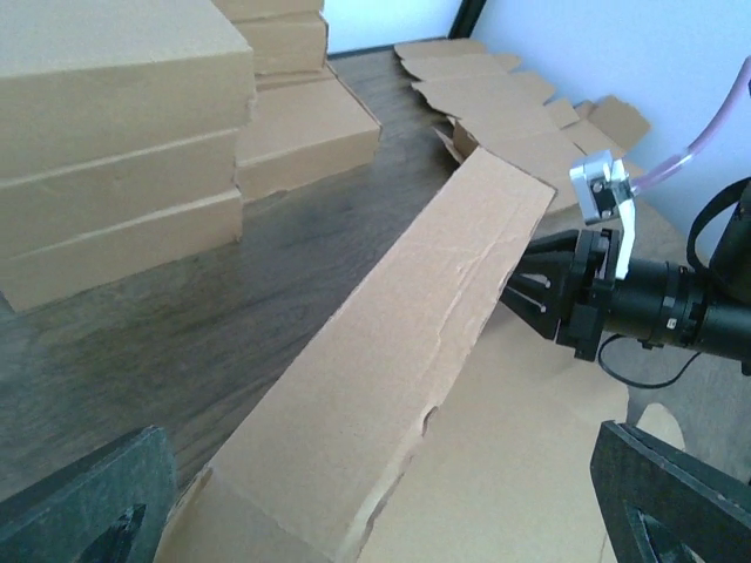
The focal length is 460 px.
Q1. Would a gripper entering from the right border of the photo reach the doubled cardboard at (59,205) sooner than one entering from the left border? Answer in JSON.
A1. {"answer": "no"}

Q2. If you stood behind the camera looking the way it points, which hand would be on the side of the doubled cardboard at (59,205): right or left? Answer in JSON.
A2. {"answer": "left"}

